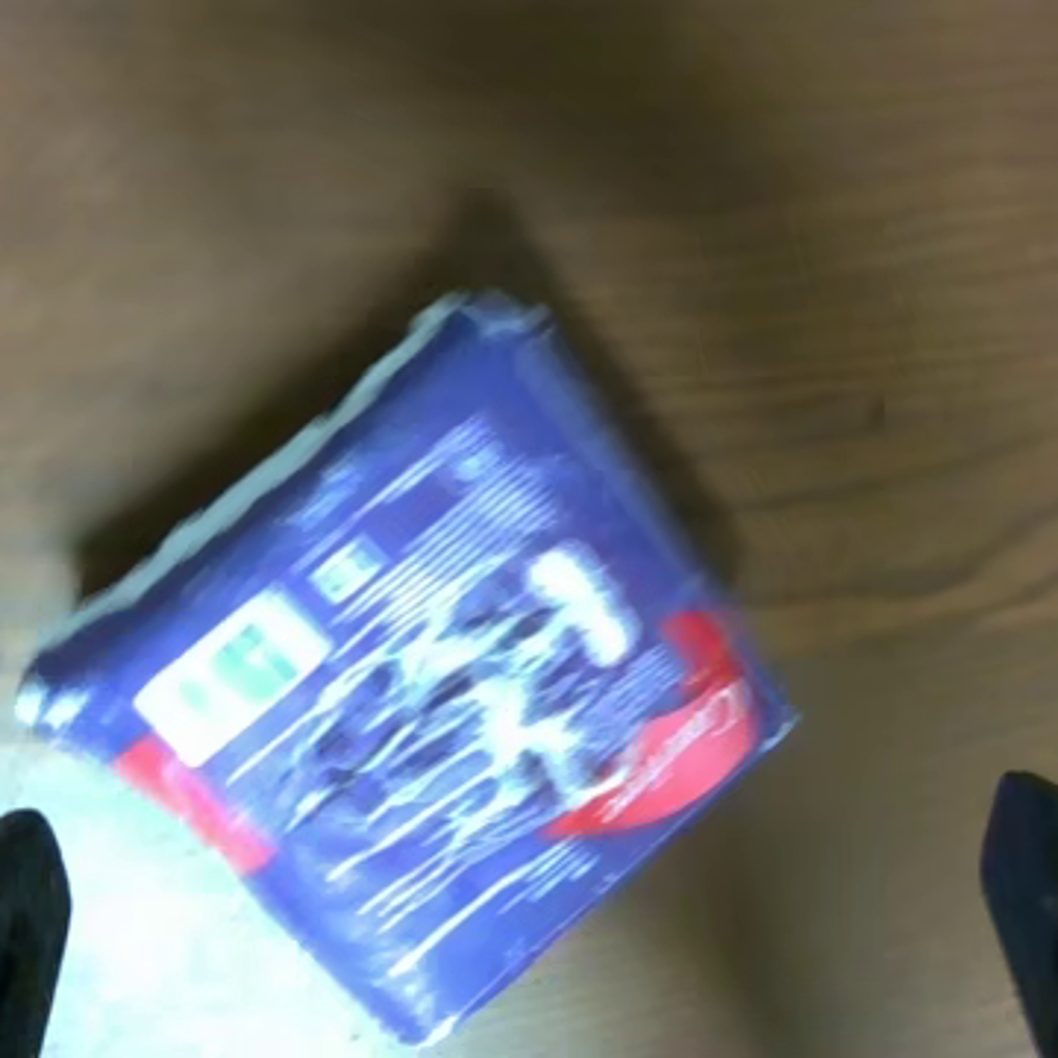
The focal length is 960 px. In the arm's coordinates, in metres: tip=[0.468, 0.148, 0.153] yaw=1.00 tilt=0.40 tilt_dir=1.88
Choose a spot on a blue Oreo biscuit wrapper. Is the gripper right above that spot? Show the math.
Blue Oreo biscuit wrapper: pixel (421, 674)
Spot straight below the gripper: (370, 634)
Gap right in the image: about 0.011 m
Gap up in the image: about -0.010 m
Image right, in the arm's axes = (cos(yaw), sin(yaw)) = (cos(1.00), sin(1.00)) = (0.540, 0.841)
Image up, in the arm's axes = (-sin(yaw), cos(yaw)) = (-0.841, 0.540)
Move = gap right * image right + gap up * image up = 0.011 * (0.540, 0.841) + (-0.010) * (-0.841, 0.540) = (0.014, 0.004) m
New position = tip + move = (0.468, 0.148) + (0.014, 0.004) = (0.482, 0.152) m
Length of the move = sqrt(0.014^2 + 0.004^2) = 0.015 m
Lined up (within 0.02 m)? 0.015 < 0.02, so yes
